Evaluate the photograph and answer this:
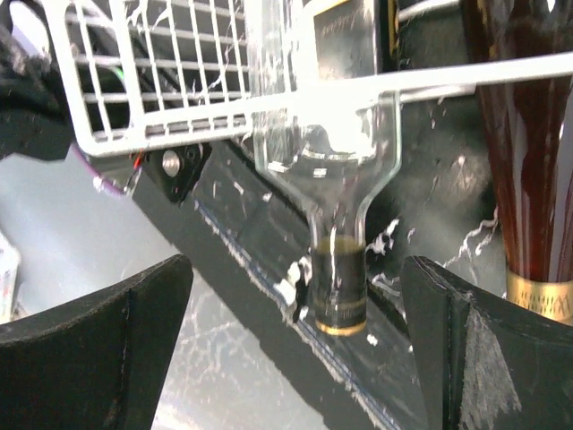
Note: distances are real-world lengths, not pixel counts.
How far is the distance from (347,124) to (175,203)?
0.232 meters

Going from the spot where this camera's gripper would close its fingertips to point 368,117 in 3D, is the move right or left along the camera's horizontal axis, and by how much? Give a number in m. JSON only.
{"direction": "right", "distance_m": 0.029}

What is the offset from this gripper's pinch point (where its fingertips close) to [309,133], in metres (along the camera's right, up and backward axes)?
(0.006, 0.053, -0.013)

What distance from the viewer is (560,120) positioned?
130 millimetres

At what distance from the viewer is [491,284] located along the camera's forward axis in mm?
211

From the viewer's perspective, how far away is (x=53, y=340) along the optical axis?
0.240 feet

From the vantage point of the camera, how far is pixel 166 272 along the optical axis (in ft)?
0.421

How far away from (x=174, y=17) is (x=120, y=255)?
9.89 inches

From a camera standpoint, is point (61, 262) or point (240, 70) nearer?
point (240, 70)

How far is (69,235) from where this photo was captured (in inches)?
19.16

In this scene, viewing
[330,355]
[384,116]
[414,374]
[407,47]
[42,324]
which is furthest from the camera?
[330,355]

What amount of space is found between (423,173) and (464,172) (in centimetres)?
2.2

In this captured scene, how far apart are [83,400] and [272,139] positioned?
0.389 feet

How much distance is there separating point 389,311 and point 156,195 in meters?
0.234

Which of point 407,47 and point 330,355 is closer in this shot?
point 407,47

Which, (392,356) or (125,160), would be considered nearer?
(392,356)

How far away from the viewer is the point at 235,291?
0.337 metres

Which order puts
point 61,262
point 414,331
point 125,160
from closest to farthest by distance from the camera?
point 414,331
point 125,160
point 61,262

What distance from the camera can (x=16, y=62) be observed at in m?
0.249

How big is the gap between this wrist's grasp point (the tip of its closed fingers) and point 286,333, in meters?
0.183

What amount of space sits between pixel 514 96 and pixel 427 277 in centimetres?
7.6

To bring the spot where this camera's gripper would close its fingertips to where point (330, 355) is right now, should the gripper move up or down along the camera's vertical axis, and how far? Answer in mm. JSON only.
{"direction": "down", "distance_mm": 88}

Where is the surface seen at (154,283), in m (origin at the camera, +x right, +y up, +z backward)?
(-0.039, -0.020, -0.118)

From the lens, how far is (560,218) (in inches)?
5.67

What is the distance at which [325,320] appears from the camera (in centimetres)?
20.5

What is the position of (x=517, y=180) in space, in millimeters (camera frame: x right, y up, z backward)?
(92, 14, -148)

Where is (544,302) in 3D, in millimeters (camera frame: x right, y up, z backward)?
(111, -38, -157)
